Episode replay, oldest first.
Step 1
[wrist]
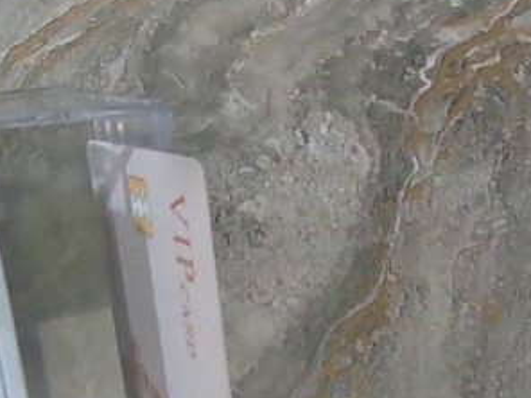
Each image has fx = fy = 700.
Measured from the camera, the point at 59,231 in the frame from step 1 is nineteen centimetres away.
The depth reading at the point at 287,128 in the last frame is nineteen centimetres.
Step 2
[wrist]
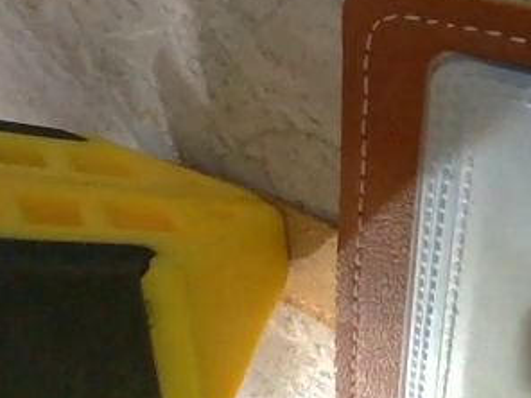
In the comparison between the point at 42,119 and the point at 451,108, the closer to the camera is the point at 451,108.
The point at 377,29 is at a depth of eight centimetres.
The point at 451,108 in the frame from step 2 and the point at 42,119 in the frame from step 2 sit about eleven centimetres from each other.
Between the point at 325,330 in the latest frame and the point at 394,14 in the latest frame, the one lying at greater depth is the point at 325,330 in the latest frame.
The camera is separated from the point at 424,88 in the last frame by eight centimetres.
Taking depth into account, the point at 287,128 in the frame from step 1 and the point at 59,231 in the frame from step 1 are seven centimetres apart.
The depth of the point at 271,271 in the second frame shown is eleven centimetres.
